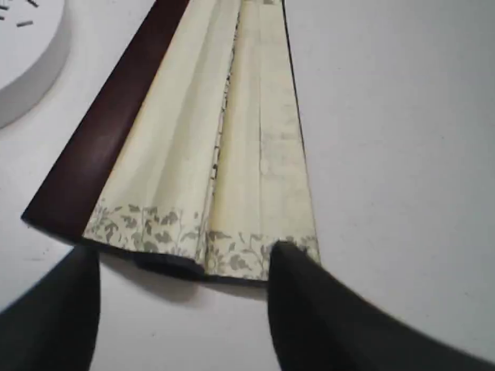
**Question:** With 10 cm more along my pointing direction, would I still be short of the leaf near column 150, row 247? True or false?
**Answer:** False

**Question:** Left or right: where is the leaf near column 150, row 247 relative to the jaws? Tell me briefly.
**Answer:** Left, as far as I can tell.

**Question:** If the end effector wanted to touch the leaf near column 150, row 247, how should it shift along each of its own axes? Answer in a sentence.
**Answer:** Move 1.4 cm left, 4.0 cm down and 8.5 cm forward.

